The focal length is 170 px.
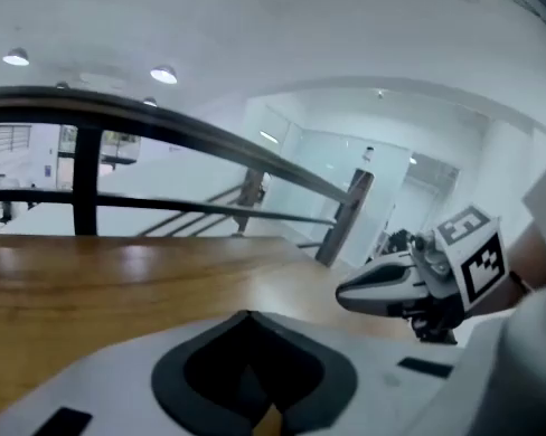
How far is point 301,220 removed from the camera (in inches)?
35.63

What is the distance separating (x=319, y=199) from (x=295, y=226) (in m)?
0.842

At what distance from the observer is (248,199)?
2.493 metres

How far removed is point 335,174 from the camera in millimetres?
3681

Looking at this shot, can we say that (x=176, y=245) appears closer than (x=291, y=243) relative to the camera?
Yes

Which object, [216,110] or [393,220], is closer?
[216,110]

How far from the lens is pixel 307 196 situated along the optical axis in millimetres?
3933

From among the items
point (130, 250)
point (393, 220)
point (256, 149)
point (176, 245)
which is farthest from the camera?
point (393, 220)

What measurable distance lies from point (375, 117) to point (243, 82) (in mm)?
2687

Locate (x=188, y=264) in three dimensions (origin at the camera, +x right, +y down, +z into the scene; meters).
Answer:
(-0.165, 0.092, 0.299)

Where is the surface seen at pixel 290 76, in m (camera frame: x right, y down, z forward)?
(0.303, -1.967, 2.016)

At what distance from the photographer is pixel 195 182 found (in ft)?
6.335

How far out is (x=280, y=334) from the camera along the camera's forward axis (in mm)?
73

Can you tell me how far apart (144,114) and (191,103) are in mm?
4962

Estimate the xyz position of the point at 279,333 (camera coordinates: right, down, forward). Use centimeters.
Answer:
(0.5, 5.7, 7.4)

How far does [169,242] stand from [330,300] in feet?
1.335

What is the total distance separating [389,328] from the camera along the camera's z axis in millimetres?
341

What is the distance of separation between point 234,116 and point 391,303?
12.612 feet

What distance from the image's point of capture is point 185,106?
12.651 feet

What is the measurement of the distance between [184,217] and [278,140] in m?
2.945

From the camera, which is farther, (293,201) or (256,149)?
(293,201)

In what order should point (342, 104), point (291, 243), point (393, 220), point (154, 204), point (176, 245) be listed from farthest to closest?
point (393, 220) → point (342, 104) → point (291, 243) → point (154, 204) → point (176, 245)

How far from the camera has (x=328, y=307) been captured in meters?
0.344
